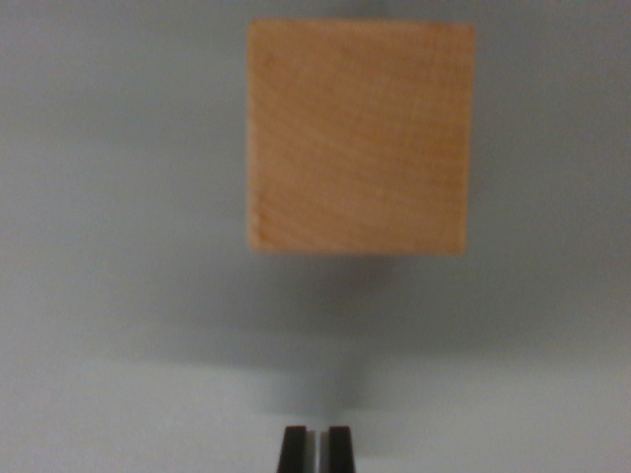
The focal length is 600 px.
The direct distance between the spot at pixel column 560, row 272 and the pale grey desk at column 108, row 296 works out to 0.12 m.
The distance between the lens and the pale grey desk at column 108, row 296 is 0.16 m.
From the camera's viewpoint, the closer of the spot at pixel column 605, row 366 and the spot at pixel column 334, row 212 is the spot at pixel column 334, row 212.
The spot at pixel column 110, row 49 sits 0.15 m from the camera.
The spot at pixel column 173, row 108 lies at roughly 0.16 m from the camera.
